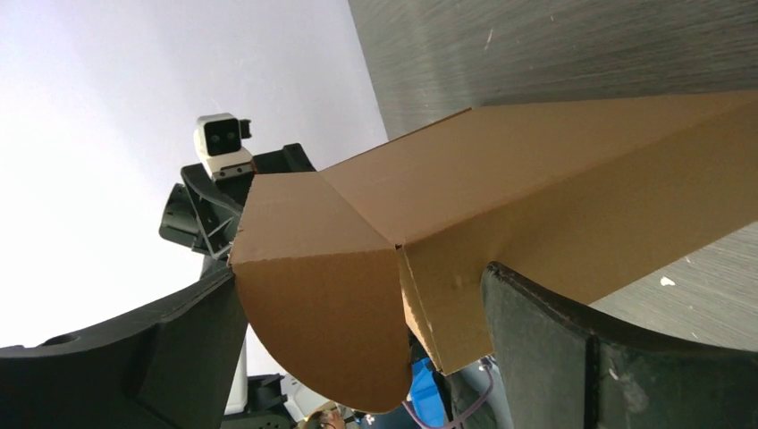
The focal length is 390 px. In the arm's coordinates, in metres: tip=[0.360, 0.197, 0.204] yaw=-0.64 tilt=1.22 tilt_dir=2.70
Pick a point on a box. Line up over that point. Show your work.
Box: pixel (577, 191)
Going straight down, the gripper lands at: (746, 131)
Offset right in the image ≈ 0.005 m, ignoring height (the point only appears left of the landing spot because of the viewpoint)
Offset up in the image ≈ 0.012 m, ignoring height (the point only appears below the landing spot because of the viewpoint)
Image right, in the arm's axes = (cos(yaw), sin(yaw)) = (cos(-0.64), sin(-0.64)) = (0.802, -0.597)
Image up, in the arm's axes = (-sin(yaw), cos(yaw)) = (0.597, 0.802)
Move = offset right * image right + offset up * image up = 0.005 * (0.802, -0.597) + 0.012 * (0.597, 0.802) = (0.011, 0.007) m
Goal = tip + move = (0.360, 0.197) + (0.011, 0.007) = (0.371, 0.204) m
Length of the move = sqrt(0.011^2 + 0.007^2) = 0.013 m
Lined up to begin with (within 0.02 m)? 0.013 < 0.02, so yes
